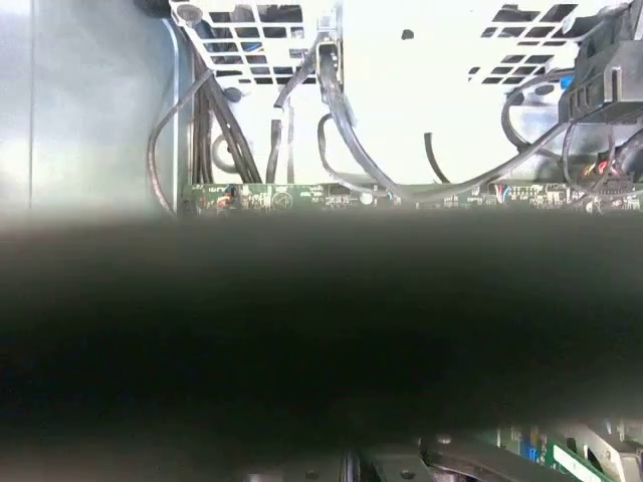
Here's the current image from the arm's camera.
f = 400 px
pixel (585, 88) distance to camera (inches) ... 7
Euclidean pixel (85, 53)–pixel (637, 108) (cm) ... 22
